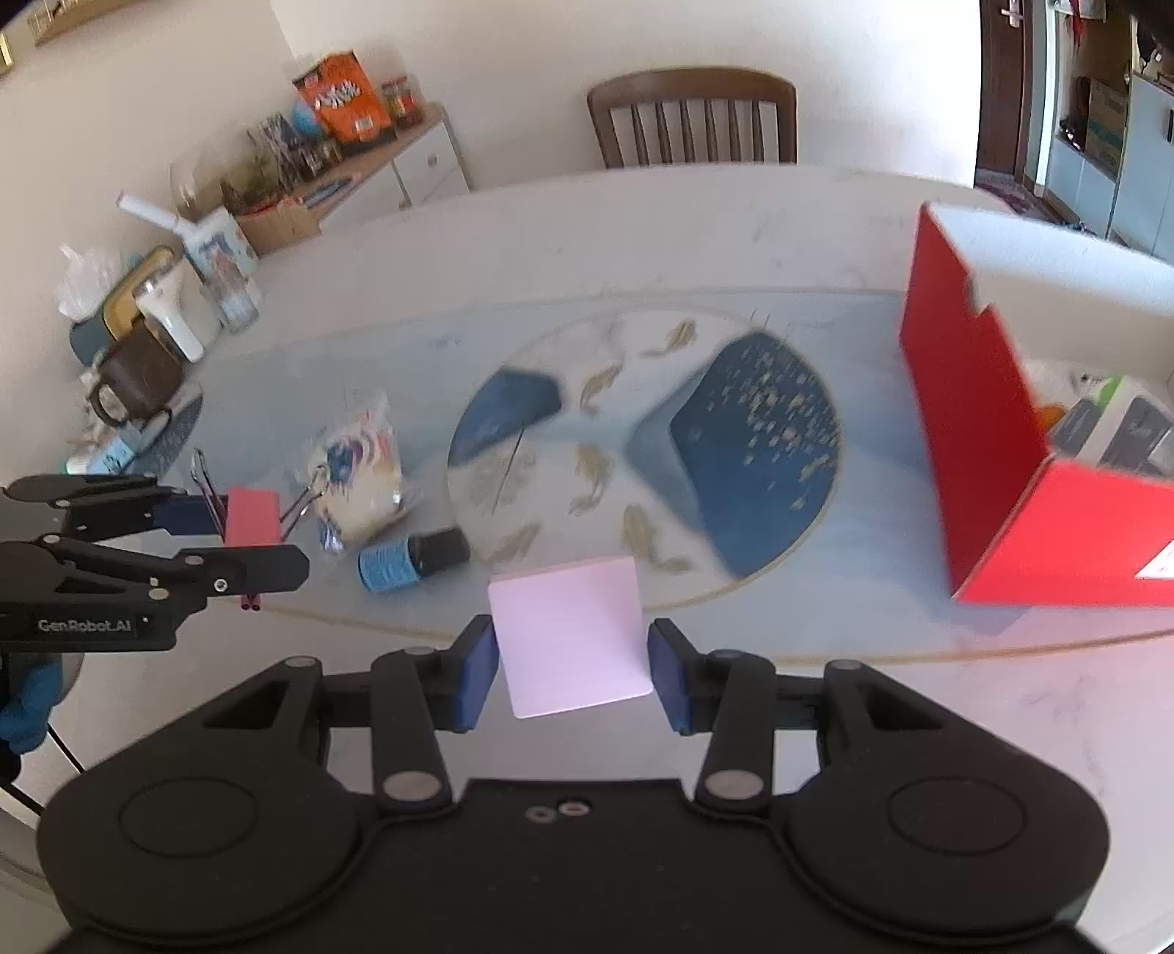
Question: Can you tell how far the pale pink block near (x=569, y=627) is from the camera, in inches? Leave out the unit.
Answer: 5.5

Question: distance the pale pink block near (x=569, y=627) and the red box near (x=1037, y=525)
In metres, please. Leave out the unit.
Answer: 0.183

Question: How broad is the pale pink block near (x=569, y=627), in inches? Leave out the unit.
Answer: 1.5

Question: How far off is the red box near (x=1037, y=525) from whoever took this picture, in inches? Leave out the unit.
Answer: 6.1

